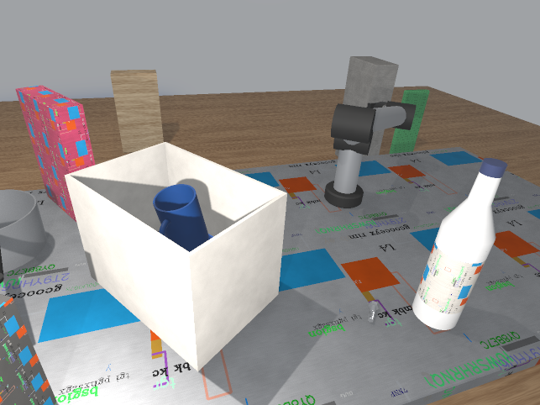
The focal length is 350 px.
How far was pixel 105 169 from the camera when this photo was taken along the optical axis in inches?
24.10

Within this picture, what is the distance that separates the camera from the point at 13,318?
386mm

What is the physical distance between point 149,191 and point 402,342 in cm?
54.0

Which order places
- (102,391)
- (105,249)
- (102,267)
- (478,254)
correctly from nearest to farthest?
(102,391), (478,254), (105,249), (102,267)

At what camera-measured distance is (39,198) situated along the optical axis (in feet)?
2.95

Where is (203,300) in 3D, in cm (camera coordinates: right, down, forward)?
(-8.9, 13.0, 47.3)

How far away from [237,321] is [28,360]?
0.28m

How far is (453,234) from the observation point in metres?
0.54

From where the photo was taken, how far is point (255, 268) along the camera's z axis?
1.834ft

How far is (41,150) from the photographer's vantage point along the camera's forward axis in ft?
2.63

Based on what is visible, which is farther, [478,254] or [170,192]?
[170,192]

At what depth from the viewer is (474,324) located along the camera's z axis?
2.083 feet

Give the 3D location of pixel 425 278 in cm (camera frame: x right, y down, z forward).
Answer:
(26.4, 12.9, 61.0)

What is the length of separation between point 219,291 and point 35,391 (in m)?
0.25

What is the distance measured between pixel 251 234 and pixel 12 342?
30.4 cm

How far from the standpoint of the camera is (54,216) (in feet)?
2.75

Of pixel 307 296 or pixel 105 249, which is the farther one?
pixel 307 296
